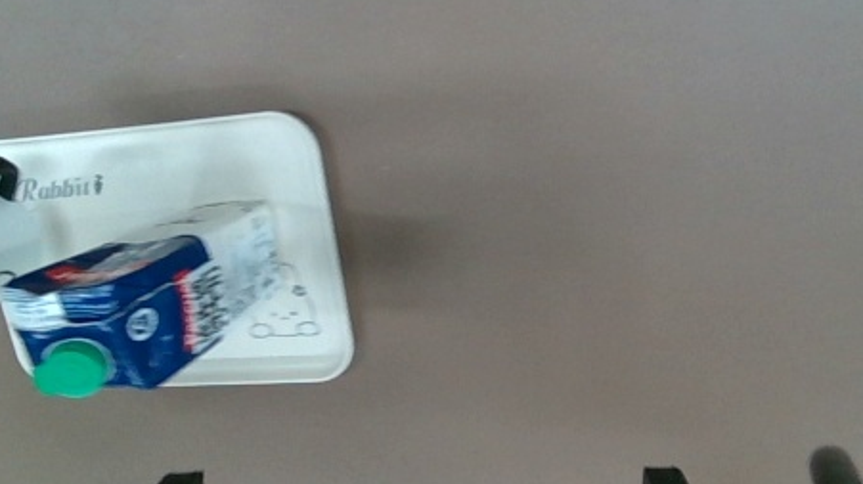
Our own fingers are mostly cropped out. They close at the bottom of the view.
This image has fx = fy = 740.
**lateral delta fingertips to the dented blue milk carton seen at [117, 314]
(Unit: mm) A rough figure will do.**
left: 171

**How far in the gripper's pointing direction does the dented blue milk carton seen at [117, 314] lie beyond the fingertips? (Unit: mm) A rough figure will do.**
218

